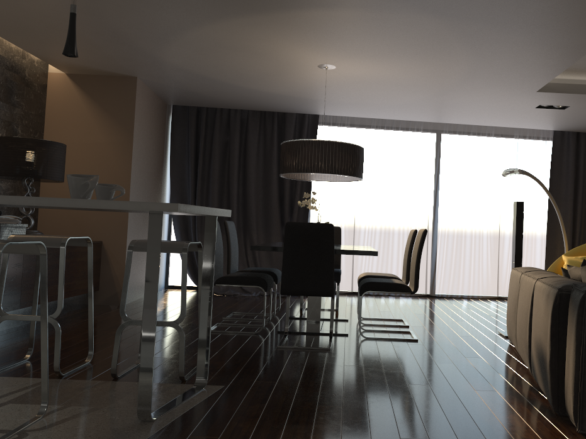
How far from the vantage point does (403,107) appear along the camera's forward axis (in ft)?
22.4

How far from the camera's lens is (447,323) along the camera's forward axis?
5642 mm

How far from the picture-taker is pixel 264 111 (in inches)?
311

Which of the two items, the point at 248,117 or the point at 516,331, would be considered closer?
the point at 516,331

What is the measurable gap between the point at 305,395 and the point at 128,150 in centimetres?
409

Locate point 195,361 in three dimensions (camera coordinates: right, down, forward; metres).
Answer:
(-0.64, 0.94, 3.79)

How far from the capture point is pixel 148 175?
22.8 ft

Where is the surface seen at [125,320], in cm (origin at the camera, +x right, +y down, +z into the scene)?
(-95, 58, 333)

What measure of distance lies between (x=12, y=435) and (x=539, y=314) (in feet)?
8.81

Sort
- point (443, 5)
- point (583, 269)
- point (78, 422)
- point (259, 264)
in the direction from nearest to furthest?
point (78, 422), point (583, 269), point (443, 5), point (259, 264)

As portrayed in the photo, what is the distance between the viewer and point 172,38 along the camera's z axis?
489 cm

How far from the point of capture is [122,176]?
629cm

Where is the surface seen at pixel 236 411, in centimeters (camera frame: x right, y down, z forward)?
(-27, 94, 280)

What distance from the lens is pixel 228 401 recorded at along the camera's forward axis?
2947 millimetres

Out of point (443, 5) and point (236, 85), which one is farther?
point (236, 85)

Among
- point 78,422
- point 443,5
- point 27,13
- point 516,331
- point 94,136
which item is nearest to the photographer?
point 78,422

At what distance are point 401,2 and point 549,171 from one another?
5392 mm

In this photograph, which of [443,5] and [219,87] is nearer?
[443,5]

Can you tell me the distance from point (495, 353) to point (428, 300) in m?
3.35

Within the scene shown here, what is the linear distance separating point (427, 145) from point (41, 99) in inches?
196

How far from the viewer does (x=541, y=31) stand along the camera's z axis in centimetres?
399

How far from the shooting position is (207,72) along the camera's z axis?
588 centimetres

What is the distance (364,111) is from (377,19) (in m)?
3.12
